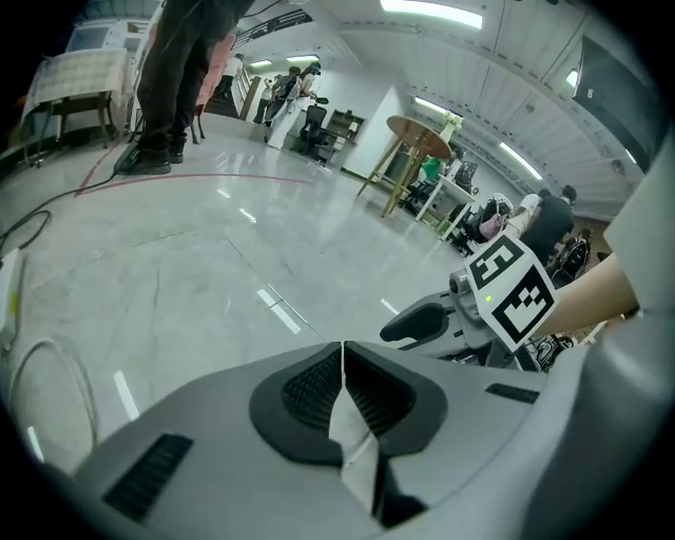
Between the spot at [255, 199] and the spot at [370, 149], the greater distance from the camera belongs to the spot at [370, 149].
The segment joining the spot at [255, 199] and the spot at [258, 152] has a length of 1.28 metres.
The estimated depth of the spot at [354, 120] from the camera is 2.79 metres.
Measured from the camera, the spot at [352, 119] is 2.79 metres away.
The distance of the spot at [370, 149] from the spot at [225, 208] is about 4.22 metres.
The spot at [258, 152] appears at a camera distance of 1.27 metres.
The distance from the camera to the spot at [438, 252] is 1.27 metres.
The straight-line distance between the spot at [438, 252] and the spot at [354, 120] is 3.49 metres.
